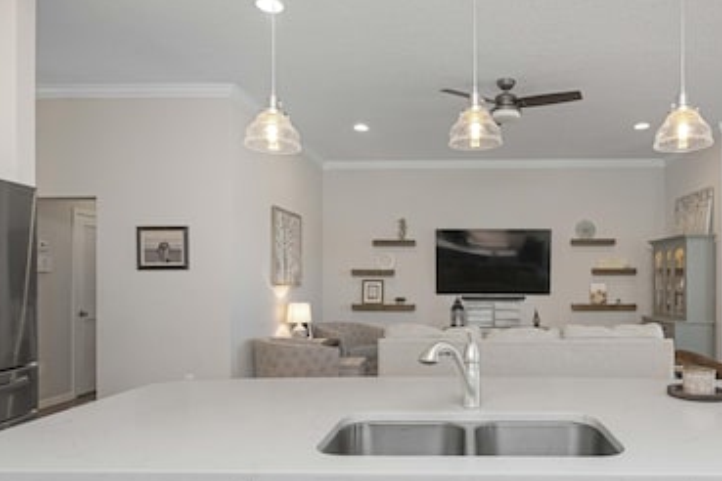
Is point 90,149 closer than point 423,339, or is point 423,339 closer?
point 423,339

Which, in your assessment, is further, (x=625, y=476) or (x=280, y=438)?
(x=280, y=438)

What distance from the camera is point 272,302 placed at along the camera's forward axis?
6.08 m

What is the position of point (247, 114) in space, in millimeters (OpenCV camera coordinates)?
(-960, -1107, 5513)

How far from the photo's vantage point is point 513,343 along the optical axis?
381 centimetres

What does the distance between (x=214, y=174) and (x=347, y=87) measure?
4.37 ft

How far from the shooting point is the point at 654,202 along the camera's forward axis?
7.14 metres

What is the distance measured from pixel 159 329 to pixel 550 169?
507 centimetres

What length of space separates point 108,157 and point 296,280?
2290mm

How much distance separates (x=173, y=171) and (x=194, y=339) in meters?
1.42

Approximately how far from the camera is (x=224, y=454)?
53.7 inches

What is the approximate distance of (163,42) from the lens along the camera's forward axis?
4281mm

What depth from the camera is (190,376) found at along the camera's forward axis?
5007 millimetres

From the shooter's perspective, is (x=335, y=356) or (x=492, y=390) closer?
(x=492, y=390)

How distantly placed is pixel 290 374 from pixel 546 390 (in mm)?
3417

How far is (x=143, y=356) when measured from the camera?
5103 mm

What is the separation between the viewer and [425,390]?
205cm

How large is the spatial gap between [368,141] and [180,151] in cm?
229

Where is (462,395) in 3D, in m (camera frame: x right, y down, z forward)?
(0.35, 0.53, 1.88)

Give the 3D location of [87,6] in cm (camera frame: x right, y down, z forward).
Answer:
(-155, -135, 384)

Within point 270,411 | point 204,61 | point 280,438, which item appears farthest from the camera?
point 204,61

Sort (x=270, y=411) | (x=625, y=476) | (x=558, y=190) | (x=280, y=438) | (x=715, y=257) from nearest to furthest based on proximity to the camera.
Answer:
(x=625, y=476) < (x=280, y=438) < (x=270, y=411) < (x=715, y=257) < (x=558, y=190)

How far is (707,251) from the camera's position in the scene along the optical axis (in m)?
5.65
